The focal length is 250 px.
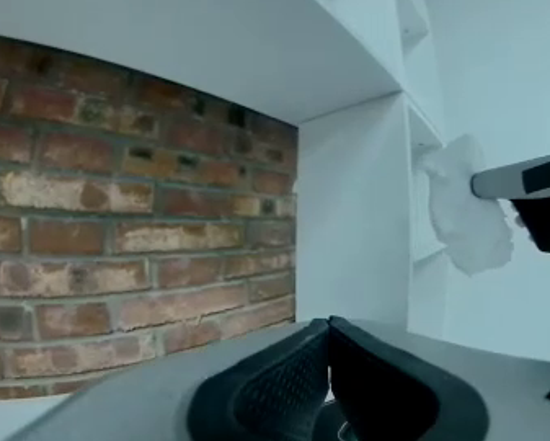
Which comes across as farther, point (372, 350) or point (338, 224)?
point (338, 224)

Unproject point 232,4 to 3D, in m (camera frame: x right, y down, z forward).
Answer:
(-0.048, -0.200, 0.185)

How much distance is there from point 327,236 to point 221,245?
19.7cm

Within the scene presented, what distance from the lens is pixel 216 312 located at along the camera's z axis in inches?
18.03

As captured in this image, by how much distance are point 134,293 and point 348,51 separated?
0.453 m

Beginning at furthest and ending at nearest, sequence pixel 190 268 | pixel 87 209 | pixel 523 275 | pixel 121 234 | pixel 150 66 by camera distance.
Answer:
pixel 523 275 > pixel 190 268 > pixel 121 234 > pixel 87 209 > pixel 150 66

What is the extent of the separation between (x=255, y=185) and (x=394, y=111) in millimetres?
304

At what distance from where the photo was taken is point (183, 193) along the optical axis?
1.371 ft

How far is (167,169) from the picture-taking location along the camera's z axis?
397mm

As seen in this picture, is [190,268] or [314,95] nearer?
[314,95]

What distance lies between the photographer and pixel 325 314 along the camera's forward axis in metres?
0.421

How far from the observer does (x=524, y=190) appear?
0.424ft

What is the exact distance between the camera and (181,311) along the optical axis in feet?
1.367

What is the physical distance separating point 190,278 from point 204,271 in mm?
29

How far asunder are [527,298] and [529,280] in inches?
2.10

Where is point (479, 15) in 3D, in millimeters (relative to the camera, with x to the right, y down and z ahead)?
(660, -687, 485)

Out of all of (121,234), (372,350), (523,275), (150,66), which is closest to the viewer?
(372,350)

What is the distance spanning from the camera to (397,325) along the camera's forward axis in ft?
1.044

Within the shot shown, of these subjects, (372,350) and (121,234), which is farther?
(121,234)

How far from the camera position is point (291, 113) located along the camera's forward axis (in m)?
0.433

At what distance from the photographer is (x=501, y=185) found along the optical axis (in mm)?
146

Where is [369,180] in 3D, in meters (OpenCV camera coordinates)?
(0.145, -0.061, 0.356)

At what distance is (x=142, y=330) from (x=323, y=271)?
31.5cm
